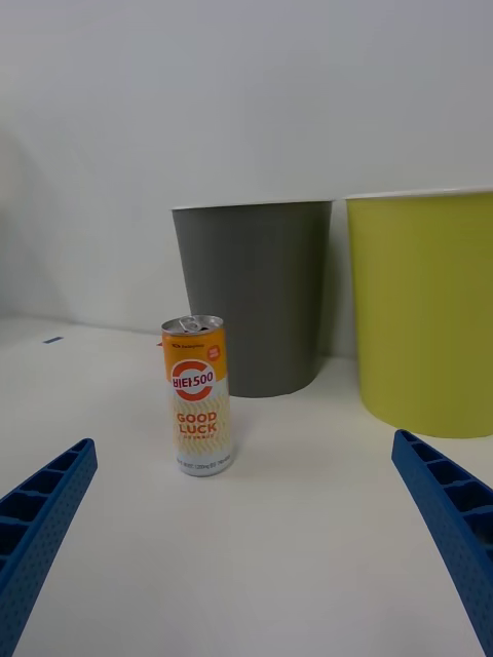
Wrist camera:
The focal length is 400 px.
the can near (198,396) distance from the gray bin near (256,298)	16 cm
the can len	14 cm
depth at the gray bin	45 cm
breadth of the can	5 cm
